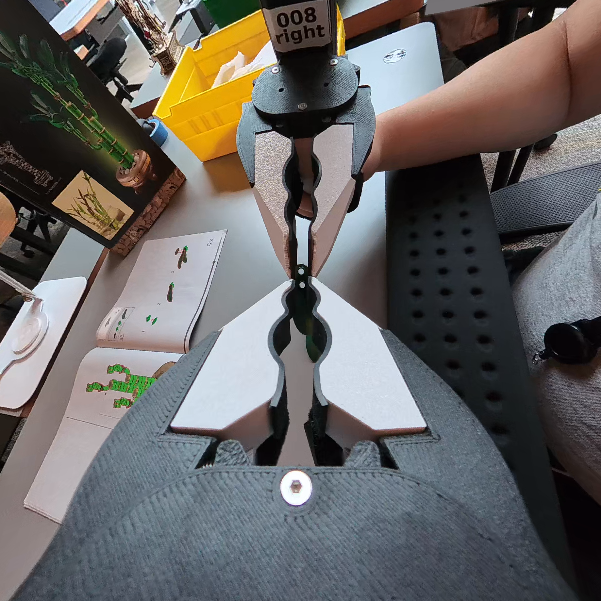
Q1. How much larger is the depth of pixel x=99, y=66 than that of pixel x=534, y=262 in centimetres?
A1. Roughly 187.7 centimeters farther from the camera.

Q2. How much larger is the depth of pixel x=4, y=355 than that of pixel x=176, y=301 in centimetres?
A2. Roughly 8.4 centimeters farther from the camera.

Q3. How much larger is the depth of pixel x=103, y=33 than that of pixel x=520, y=392 in centimetres?
A3. Roughly 161.9 centimeters farther from the camera.

Q4. What distance separates pixel x=469, y=249 from the camera in centimetres?
A4. Estimated at 24.4 centimeters.

Q5. how far apart pixel x=99, y=66 and pixel x=534, y=262
I need it in centimetres.
A5. The distance is about 320.3 centimeters.

Q6. Between pixel x=103, y=33 and pixel x=4, y=355, what's the distance in centimetres?
A6. They're about 243.8 centimeters apart.

